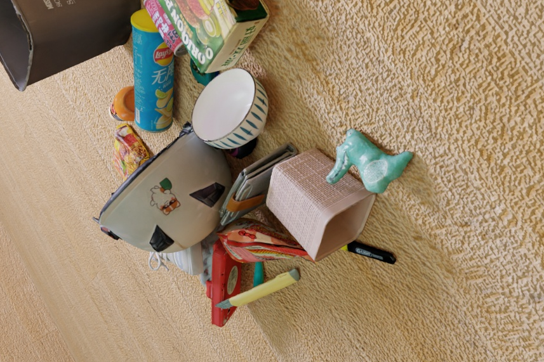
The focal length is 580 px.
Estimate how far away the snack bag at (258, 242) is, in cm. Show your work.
Opposite edges: (217, 234), (312, 260)
Real span across the view ≈ 14.3 cm
Apparent span = √((312 - 217)² + (260 - 234)²) = 98 px
Depth = focal length × real span / apparent span = 580 × 14.3 / 98 = 84.6 cm
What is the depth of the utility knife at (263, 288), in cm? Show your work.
Opposite edges: (222, 308), (299, 272)
Real span across the view ≈ 14.2 cm
Apparent span = √((299 - 222)² + (308 - 272)²) = 85 px
Depth = focal length × real span / apparent span = 580 × 14.2 / 85 = 96.9 cm
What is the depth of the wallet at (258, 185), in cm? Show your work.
Opposite edges: (292, 144), (220, 226)
Real span across the view ≈ 15.7 cm
Apparent span = √((292 - 220)² + (226 - 144)²) = 109 px
Depth = focal length × real span / apparent span = 580 × 15.7 / 109 = 83.5 cm
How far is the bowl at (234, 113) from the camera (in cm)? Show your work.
Opposite edges: (230, 69), (230, 149)
Real span across the view ≈ 11.4 cm
Apparent span = 149 - 69 = 80 px
Depth = focal length × real span / apparent span = 580 × 11.4 / 80 = 82.7 cm
